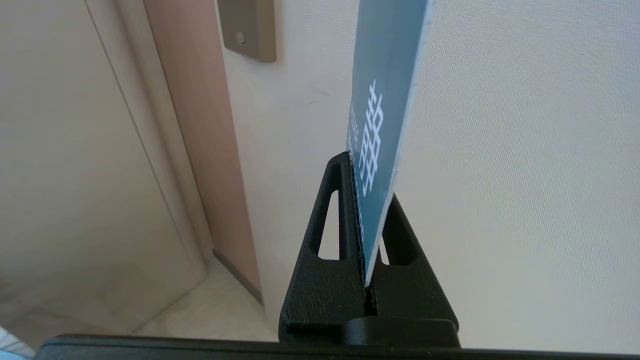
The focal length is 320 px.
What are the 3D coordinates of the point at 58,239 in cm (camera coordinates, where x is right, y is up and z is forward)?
(-55.2, -12.3, 66.9)

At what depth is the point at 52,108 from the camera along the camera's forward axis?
1.878ft

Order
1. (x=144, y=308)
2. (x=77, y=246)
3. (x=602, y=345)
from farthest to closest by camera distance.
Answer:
(x=144, y=308), (x=77, y=246), (x=602, y=345)

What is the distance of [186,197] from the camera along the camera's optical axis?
902 millimetres

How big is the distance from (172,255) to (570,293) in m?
0.935

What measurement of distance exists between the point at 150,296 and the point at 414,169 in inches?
35.79

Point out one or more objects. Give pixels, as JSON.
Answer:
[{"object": "card", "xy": [385, 100]}]

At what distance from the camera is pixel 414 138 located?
31.3cm

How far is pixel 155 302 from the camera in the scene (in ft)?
3.135

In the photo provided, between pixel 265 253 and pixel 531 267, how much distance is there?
53.8 centimetres

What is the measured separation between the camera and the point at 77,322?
0.779m

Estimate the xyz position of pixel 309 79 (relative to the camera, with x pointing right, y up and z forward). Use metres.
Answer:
(-0.013, 0.115, 0.363)

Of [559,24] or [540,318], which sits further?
[540,318]

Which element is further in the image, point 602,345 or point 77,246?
point 77,246

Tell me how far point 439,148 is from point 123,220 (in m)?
0.760

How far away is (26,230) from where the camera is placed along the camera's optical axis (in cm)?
61.6

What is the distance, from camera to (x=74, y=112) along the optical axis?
1.972 feet

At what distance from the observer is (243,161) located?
578mm
